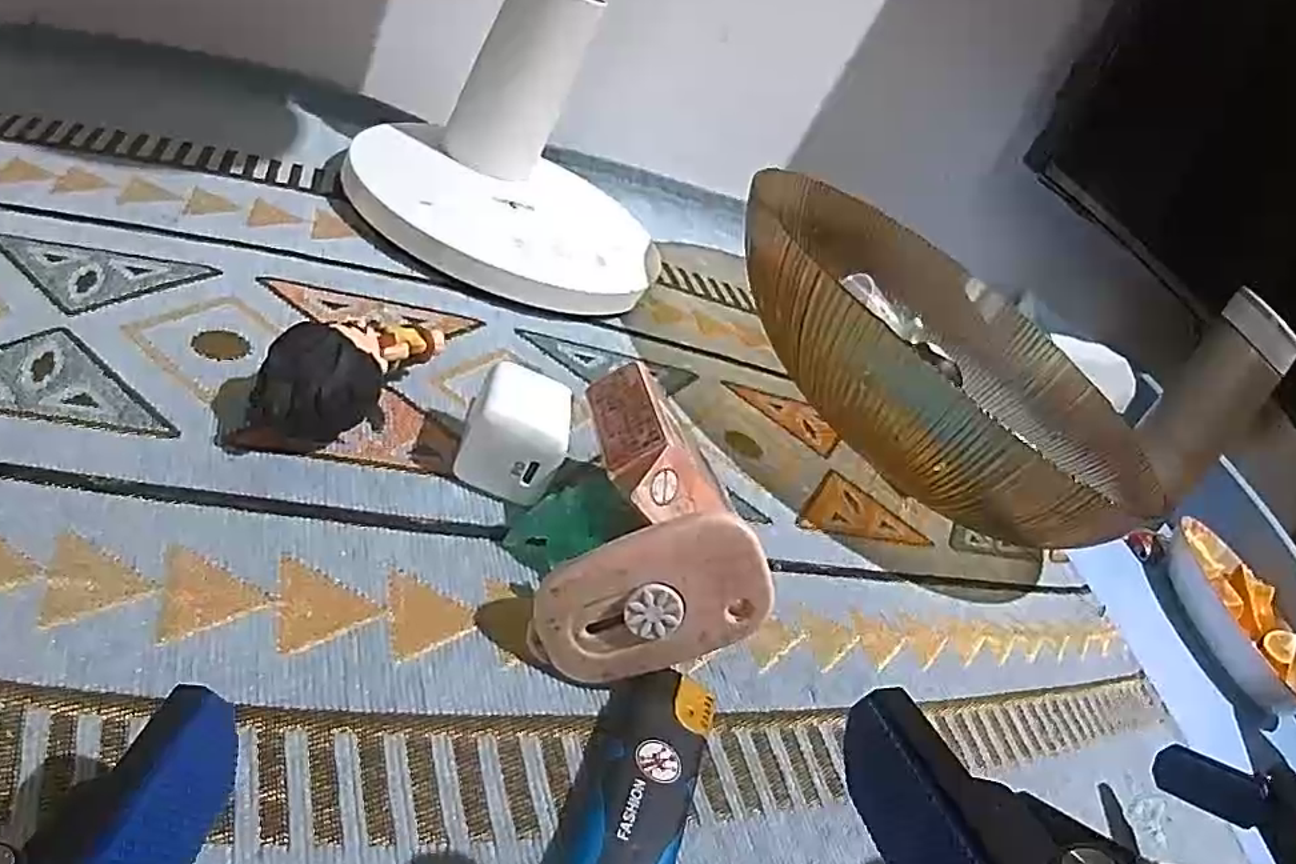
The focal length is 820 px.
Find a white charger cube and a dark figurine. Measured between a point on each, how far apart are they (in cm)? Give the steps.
White charger cube: pixel (518, 432), depth ≈ 22.0 cm
Dark figurine: pixel (324, 386), depth ≈ 20.2 cm
Difference in the image plane ≈ 5.0 cm
Depth difference = 22.0 - 20.2 = 1.8 cm
Total distance = sqrt(difference in the image plane^2 + depth difference^2) = sqrt(5.0^2 + 1.8^2) = 5.3 cm
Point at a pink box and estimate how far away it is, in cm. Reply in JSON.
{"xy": [651, 452], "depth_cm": 20.5}
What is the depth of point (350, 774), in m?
0.153
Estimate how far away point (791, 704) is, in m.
0.218
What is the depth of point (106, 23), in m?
0.343
